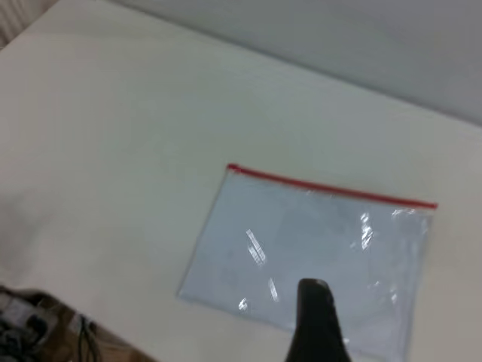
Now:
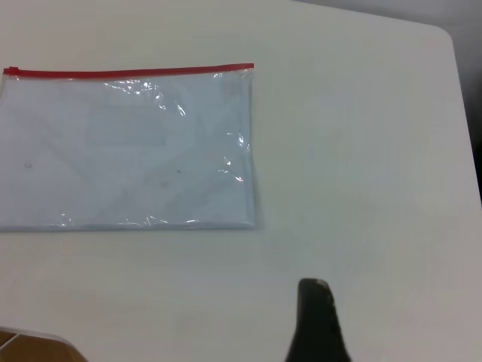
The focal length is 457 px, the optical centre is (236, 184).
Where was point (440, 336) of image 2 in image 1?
out of view
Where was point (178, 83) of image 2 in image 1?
[365, 206]
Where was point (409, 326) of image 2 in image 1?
out of view
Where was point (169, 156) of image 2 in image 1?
[339, 275]
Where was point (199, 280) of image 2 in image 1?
out of view
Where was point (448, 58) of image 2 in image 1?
out of view
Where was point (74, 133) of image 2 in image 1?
[269, 233]
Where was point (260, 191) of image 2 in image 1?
[413, 336]
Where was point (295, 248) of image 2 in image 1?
out of view
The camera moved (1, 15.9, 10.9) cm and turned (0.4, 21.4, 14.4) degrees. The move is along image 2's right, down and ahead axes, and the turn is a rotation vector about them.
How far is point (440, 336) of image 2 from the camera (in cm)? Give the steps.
In image 1: out of view, so can't triangulate
Estimated depth ~ 47.4 cm
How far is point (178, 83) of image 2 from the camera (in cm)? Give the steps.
In image 1: (365, 206)
Lens distortion: small
Corrected for the turn = (365, 206) rotated by (-0.4, -21.4, -14.4) degrees = (194, 198)
Disparity in y = 198 - 83 = 115 px
Pixels from centre = 198 - 184 = 14 px
Depth = (focal length * move down - pixels from centre * move ahead) / disparity = (457 * 15.9 - 14 * 10.9) / 115 = (7266.3 - 152.6) / 115 = 7113.7 / 115 = 61.9 cm
